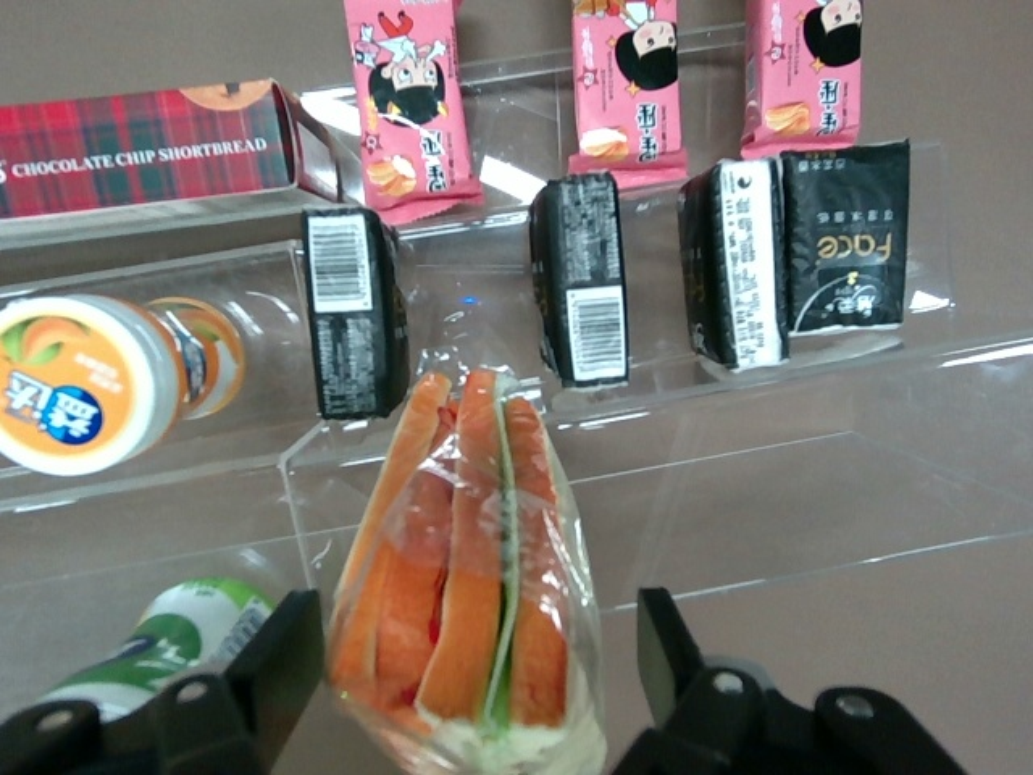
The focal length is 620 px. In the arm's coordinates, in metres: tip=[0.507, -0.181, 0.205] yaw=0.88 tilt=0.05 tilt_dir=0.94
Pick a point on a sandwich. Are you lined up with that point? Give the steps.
Sandwich: at (468, 582)
Where the gripper would land: (484, 602)
Error right in the picture ≈ -0.003 m
Error up in the picture ≈ 0.013 m
Picture right, in the arm's axes = (cos(yaw), sin(yaw)) = (cos(0.88), sin(0.88)) = (0.637, 0.771)
Picture up, in the arm's axes = (-sin(yaw), cos(yaw)) = (-0.771, 0.637)
Move = error right × picture right + error up × picture up = -0.003 × (0.637, 0.771) + 0.013 × (-0.771, 0.637) = (-0.012, 0.006) m
Target = tip + move = (0.507, -0.181) + (-0.012, 0.006) = (0.495, -0.175) m
Length of the move = √((-0.012)² + 0.006²) = 0.013 m
Lined up (within 0.02 m)? 0.013 < 0.02, so yes
